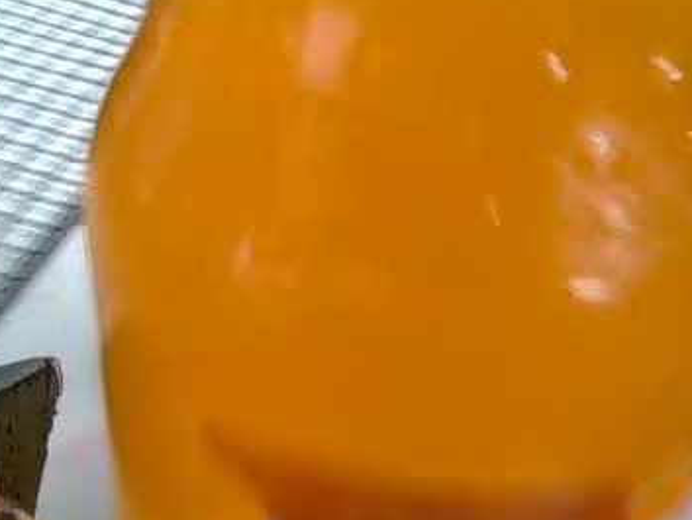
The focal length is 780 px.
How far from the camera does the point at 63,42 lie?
326mm

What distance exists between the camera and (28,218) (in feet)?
0.775

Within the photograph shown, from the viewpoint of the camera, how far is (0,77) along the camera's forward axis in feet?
0.963

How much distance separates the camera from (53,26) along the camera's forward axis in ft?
1.096

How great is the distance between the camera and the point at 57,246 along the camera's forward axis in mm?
229

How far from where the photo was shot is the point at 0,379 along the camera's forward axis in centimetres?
8.3

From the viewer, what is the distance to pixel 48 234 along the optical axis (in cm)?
23.3
